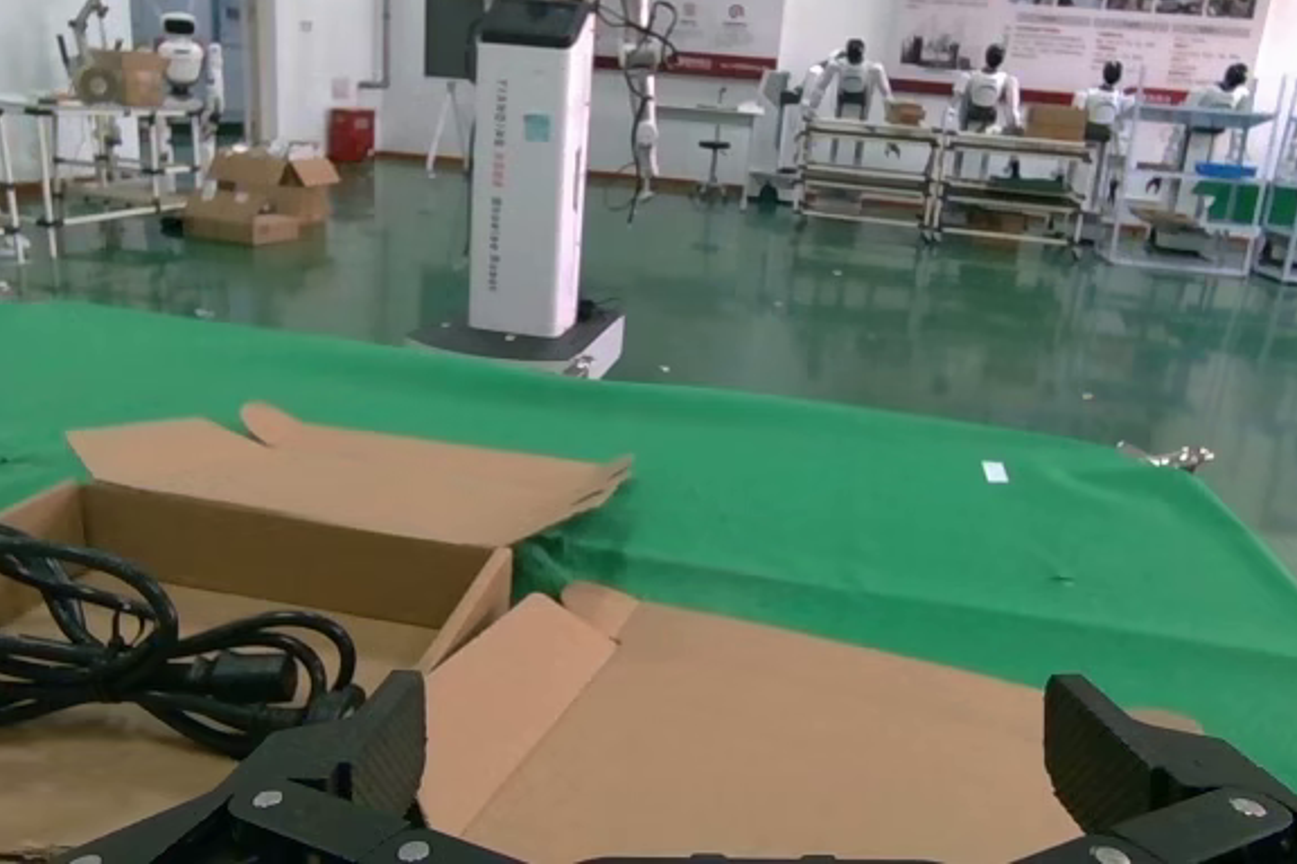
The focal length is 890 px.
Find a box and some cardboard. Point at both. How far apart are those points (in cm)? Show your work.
Box: pixel (1052, 120), depth ≈ 588.3 cm
Cardboard: pixel (601, 727), depth ≈ 37.8 cm
Difference across the image ≈ 303.0 cm
Depth difference = 588.3 - 37.8 = 550.5 cm
Distance = sqrt(difference across the image^2 + depth difference^2) = sqrt(303.0^2 + 550.5^2) = 628.4 cm
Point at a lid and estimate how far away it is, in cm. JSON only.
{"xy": [425, 490], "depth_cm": 56.9}
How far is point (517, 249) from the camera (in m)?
2.599
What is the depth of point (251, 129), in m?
6.355
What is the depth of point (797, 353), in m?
3.611
